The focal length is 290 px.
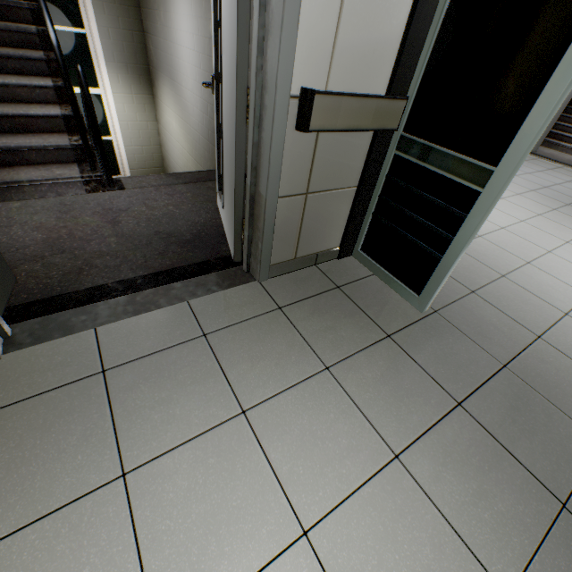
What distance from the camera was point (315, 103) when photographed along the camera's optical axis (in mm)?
1382

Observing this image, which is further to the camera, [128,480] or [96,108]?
[96,108]

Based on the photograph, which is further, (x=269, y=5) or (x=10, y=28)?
(x=10, y=28)

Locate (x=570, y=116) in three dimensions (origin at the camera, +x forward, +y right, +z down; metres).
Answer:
(7.62, 7.59, -4.51)

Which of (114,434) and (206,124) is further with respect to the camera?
(206,124)

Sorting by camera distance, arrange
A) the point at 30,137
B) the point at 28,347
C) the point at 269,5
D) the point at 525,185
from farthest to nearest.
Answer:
1. the point at 525,185
2. the point at 30,137
3. the point at 28,347
4. the point at 269,5

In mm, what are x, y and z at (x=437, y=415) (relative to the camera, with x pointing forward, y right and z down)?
(1438, 762, 650)

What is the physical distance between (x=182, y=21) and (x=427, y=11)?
386 cm

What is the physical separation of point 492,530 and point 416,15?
90.4 inches

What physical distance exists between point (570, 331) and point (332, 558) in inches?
89.1

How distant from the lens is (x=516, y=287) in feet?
7.87

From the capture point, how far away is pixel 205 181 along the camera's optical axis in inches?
124

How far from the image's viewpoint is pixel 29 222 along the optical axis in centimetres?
219

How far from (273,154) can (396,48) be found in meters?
0.85

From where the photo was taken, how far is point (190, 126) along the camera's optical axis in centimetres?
466

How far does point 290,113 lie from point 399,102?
711 mm

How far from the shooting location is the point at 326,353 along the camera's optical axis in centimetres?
163

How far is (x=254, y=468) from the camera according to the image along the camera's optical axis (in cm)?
116

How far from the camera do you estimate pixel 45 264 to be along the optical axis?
1867 mm

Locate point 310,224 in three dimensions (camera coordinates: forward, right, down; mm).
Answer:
(1969, 169, -421)

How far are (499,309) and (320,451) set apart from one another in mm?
1790

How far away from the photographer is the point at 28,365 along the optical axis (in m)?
1.35

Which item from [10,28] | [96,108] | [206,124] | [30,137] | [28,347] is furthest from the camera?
[96,108]
